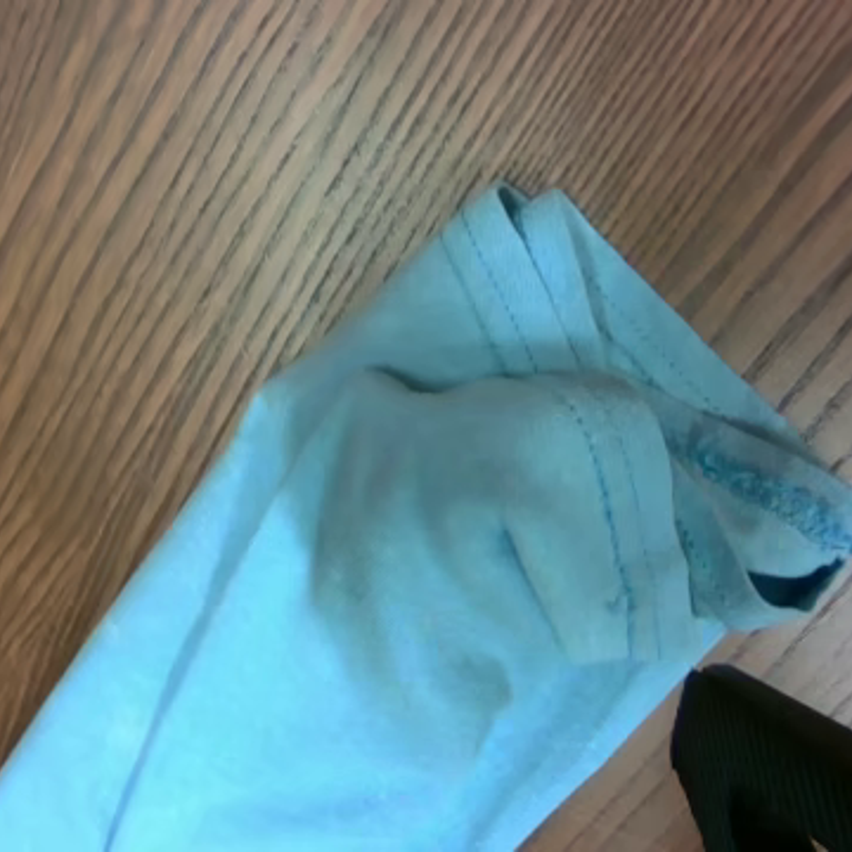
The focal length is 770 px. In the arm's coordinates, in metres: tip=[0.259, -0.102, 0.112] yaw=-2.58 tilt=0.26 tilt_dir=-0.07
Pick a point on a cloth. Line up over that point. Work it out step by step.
Cloth: pixel (510, 500)
Where the gripper would land: (394, 486)
Offset right in the image ≈ 0.024 m
Offset up in the image ≈ 0.001 m
Image right, in the arm's axes = (cos(yaw), sin(yaw)) = (cos(-2.58), sin(-2.58)) = (-0.846, -0.533)
Image up, in the arm's axes = (-sin(yaw), cos(yaw)) = (0.533, -0.846)
Move = offset right * image right + offset up * image up = 0.024 * (-0.846, -0.533) + 0.001 * (0.533, -0.846) = (-0.020, -0.014) m
Target = tip + move = (0.259, -0.102) + (-0.020, -0.014) = (0.239, -0.116) m
Length of the move = sqrt((-0.020)^2 + (-0.014)^2) = 0.024 m
Lined up before the move (within 0.02 m)? 0.024 >= 0.02, so no
